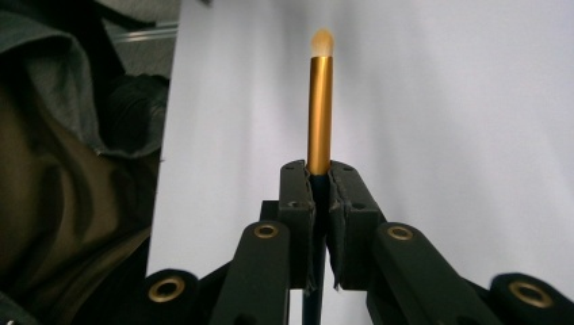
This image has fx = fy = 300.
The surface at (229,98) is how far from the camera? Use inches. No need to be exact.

10 inches

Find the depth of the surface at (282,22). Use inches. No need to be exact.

11 inches

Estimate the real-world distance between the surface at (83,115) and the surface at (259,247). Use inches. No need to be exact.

11 inches

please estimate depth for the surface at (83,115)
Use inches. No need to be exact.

11 inches

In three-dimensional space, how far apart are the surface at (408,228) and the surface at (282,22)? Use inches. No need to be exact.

10 inches

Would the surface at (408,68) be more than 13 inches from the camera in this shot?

nope

